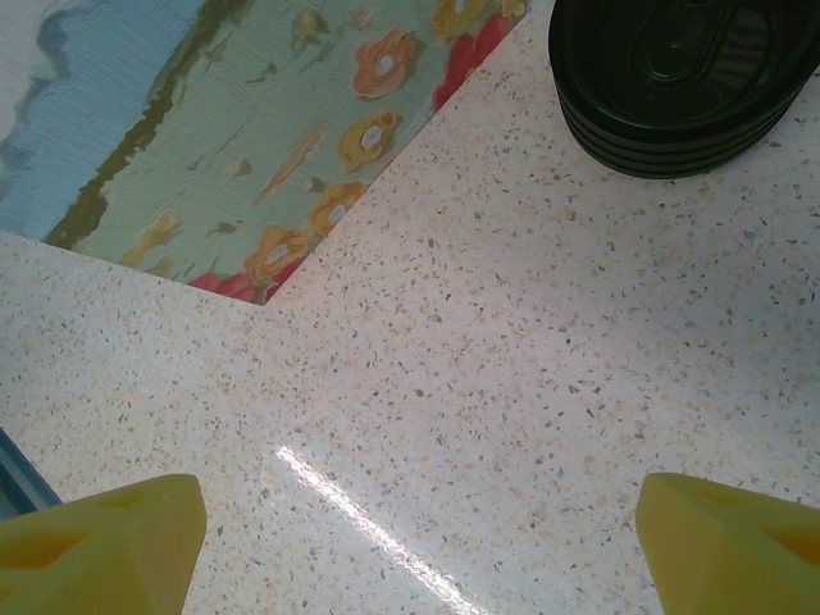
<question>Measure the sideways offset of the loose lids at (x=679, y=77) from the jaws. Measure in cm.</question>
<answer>right by 9.7 cm</answer>
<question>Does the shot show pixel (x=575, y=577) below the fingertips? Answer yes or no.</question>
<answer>yes</answer>
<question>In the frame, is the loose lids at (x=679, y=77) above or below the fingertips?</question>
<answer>above</answer>
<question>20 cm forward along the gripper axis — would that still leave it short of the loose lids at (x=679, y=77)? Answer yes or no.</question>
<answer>no</answer>
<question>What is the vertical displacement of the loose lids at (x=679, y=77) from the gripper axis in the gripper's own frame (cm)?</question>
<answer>up by 6.9 cm</answer>
